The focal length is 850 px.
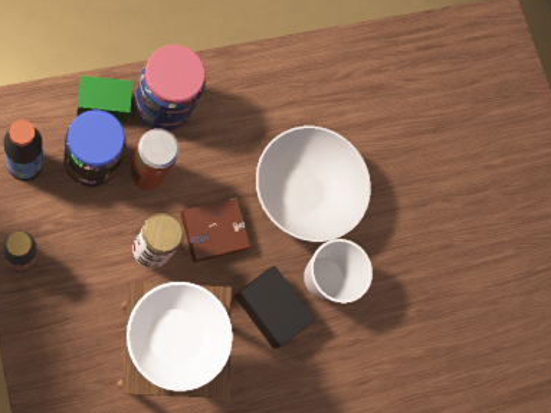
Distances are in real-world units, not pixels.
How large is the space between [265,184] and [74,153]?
293 mm

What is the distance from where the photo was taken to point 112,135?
108.4 cm

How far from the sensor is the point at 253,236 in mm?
1229

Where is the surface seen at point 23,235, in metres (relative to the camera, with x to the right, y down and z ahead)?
(-0.312, 0.037, 1.038)

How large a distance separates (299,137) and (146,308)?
0.384m

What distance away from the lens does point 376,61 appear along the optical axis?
4.389 feet

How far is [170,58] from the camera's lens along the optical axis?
3.648 feet

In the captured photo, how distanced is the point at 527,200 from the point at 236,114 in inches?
18.25

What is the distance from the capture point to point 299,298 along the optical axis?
118.1 centimetres

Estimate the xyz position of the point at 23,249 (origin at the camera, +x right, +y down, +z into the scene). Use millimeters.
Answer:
(-311, 55, 1035)

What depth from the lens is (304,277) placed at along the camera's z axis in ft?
4.045

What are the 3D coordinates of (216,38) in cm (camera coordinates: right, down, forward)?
(-15.5, -44.5, 223.4)

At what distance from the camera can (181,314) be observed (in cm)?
100.2

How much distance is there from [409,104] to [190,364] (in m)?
0.571

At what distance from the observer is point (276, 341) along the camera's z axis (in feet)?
3.816

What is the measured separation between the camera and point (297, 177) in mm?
1260

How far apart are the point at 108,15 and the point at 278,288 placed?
1.245 metres
